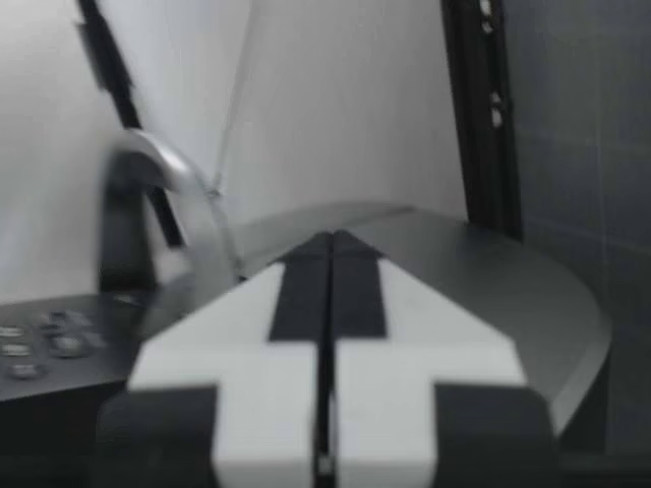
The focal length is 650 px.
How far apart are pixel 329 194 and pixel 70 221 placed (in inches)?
20.35

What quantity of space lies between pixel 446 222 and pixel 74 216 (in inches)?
26.77

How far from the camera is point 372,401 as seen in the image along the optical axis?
64mm

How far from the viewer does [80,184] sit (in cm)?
83.8

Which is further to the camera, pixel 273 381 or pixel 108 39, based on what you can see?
pixel 108 39

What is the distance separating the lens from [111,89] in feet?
2.385

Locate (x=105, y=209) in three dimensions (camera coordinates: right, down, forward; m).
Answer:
(-0.085, -0.017, 0.254)

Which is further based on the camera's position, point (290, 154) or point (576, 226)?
point (290, 154)

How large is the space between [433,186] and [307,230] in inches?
3.80

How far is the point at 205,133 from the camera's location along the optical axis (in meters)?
0.620

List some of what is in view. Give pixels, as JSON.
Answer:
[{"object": "buttons", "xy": [69, 346]}]

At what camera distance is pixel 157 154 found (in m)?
0.196

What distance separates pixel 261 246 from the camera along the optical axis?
30.8 cm

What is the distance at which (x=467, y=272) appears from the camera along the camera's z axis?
0.256 meters

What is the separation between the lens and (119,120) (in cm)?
75.4

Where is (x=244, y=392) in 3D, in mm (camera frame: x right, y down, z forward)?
(-8, 14, 65)

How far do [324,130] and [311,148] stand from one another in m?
0.027
